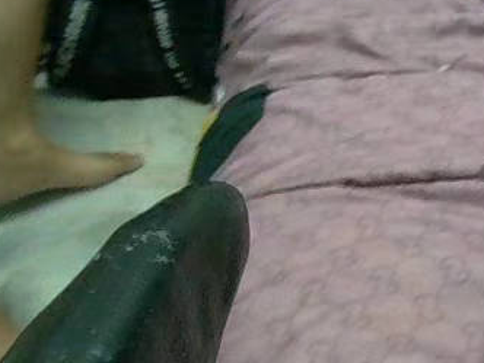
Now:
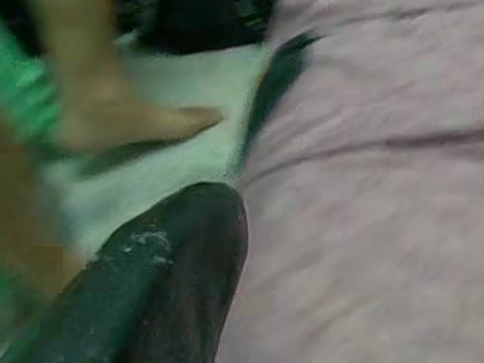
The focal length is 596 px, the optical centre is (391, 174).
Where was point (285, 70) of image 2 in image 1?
[240, 117]
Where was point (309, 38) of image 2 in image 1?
[266, 90]
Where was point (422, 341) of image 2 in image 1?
[385, 343]
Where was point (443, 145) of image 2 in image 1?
[394, 186]
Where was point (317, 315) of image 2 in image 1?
[290, 323]
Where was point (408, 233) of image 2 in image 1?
[368, 257]
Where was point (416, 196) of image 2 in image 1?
[372, 226]
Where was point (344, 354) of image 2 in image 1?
[318, 355]
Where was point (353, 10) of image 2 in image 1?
[305, 68]
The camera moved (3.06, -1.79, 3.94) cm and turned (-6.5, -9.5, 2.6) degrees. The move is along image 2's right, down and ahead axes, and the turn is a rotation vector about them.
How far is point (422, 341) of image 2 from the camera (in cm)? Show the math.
Same point in image 1: (385, 343)
Lens distortion: small
Corrected for the turn = (385, 343) rotated by (6.5, 9.5, -2.6) degrees = (490, 271)
Shift in y = 271 - 341 = -70 px
Pixels from centre = 271 - 174 = 97 px
Depth = (focal length * move down - pixels from centre * move ahead) / shift = (596 * (-1.79) - 97 * 3.94) / (-70) = (-1066.84 - 382.18) / (-70) = -1449.02 / (-70) = 20.7 cm
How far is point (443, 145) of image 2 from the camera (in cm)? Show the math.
Same point in image 1: (394, 186)
Lens distortion: small
Corrected for the turn = (394, 186) rotated by (6.5, 9.5, -2.6) degrees = (493, 115)
Shift in x = 493 - 443 = 50 px
Pixels from centre = 493 - 391 = 102 px
Depth = (focal length * move right - pixels from centre * move ahead) / shift = (596 * 3.06 - 102 * 3.94) / 50 = (1823.76 - 401.88) / 50 = 1421.88 / 50 = 28.4 cm
